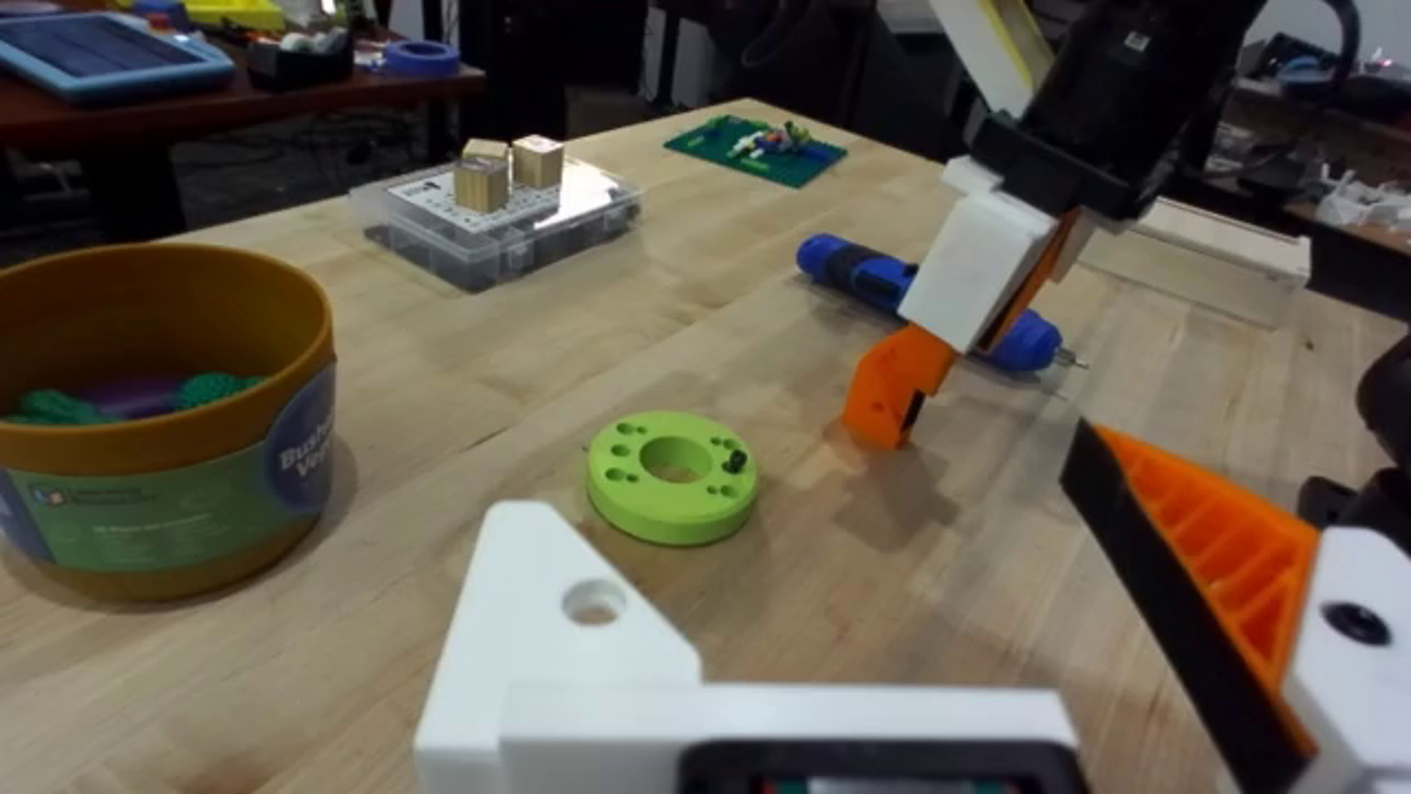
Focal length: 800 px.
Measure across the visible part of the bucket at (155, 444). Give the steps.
True size ≈ 15.7 cm
Edge pixels: (168, 245), (168, 598)
Apparent size = 598 - 245 = 353 px
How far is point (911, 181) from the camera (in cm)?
86.5
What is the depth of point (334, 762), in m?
0.284
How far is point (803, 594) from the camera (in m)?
0.375
